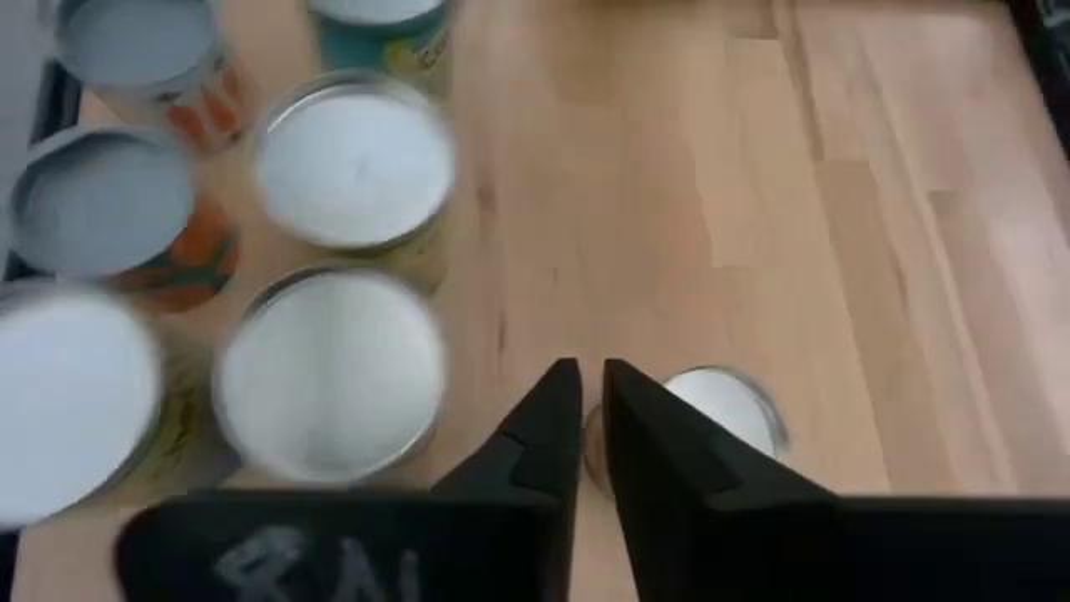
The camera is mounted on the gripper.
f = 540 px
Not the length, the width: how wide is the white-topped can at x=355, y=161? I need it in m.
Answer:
0.067
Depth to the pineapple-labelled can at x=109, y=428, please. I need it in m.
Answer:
0.155
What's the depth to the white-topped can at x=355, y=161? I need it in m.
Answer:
0.189
